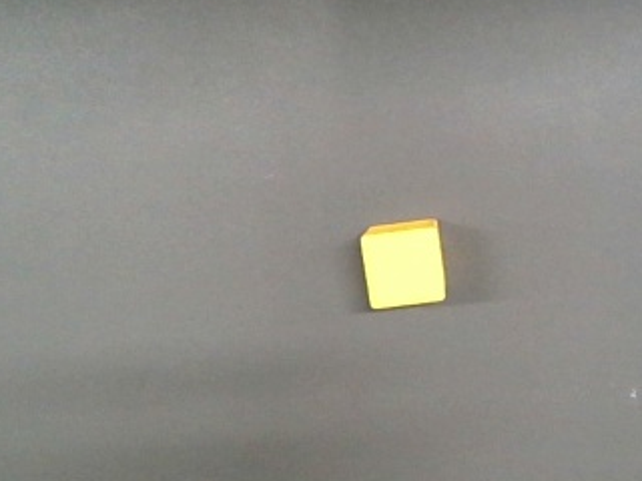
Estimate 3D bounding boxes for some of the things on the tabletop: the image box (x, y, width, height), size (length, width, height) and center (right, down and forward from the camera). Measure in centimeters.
- yellow cube: [361, 218, 84, 93], [5.4, 5.0, 5.2], [5.8, 1.3, 53.3] cm

